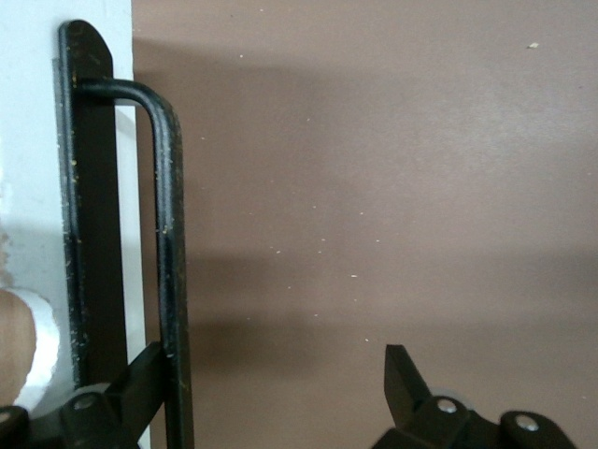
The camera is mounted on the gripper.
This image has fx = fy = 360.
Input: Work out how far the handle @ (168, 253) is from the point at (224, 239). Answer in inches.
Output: Approximately 6.3 in.
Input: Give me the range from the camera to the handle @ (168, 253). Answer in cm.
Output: Roughly 13.2 cm from the viewpoint.
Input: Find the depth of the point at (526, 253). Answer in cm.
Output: Roughly 27.6 cm from the viewpoint.
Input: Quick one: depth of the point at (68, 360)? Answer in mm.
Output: Close to 138 mm.
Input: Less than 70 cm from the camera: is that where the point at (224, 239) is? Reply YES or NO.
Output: YES.
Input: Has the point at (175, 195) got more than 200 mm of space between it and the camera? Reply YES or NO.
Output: NO.
